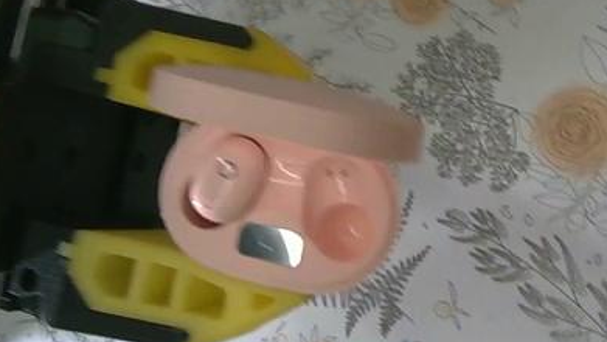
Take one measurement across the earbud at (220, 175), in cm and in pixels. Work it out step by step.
Real size: about 1.6 cm
Opposite edges: (199, 165), (257, 194)
Apparent size = sqrt((257 - 199)^2 + (194 - 165)^2) = 65 px
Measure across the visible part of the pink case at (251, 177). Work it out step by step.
Real size: about 5.8 cm
Opposite edges: (165, 163), (398, 203)
Apparent size = sqrt((398 - 165)^2 + (203 - 163)^2) = 236 px
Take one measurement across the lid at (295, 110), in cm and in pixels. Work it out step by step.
Real size: about 5.6 cm
Opposite edges: (151, 82), (422, 136)
Apparent size = sqrt((422 - 151)^2 + (136 - 82)^2) = 276 px
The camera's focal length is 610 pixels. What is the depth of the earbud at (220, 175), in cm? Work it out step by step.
Distance from the camera = focal length * real size / apparent size = 610 * 1.6 / 65 = 15.0 cm
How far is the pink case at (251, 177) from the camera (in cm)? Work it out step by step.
Distance from the camera = focal length * real size / apparent size = 610 * 5.8 / 236 = 15.0 cm
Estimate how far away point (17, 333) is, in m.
0.38
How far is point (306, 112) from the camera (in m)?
0.11
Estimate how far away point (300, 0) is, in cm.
34.1
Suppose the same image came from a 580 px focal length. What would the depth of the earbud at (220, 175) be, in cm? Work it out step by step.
Distance from the camera = focal length * real size / apparent size = 580 * 1.6 / 65 = 14.3 cm
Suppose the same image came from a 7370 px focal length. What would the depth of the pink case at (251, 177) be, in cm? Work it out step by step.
Distance from the camera = focal length * real size / apparent size = 7370 * 5.8 / 236 = 181.1 cm
